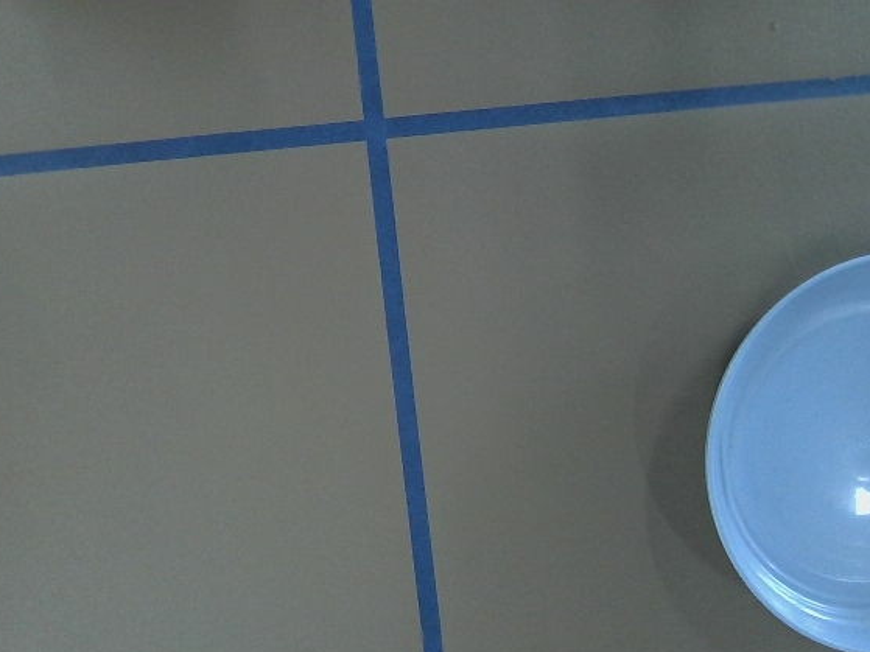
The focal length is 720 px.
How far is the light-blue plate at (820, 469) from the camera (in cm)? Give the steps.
Physical span ~ 17.4 cm
Opposite edges: (801, 283), (801, 634)
Span in pixels = 634 - 283 = 351 px
Distance from the camera = focal length * physical span / span in pixels = 720 * 17.4 / 351 = 35.7 cm
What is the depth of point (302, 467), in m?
0.365
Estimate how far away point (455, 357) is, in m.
0.366
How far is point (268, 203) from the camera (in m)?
0.356
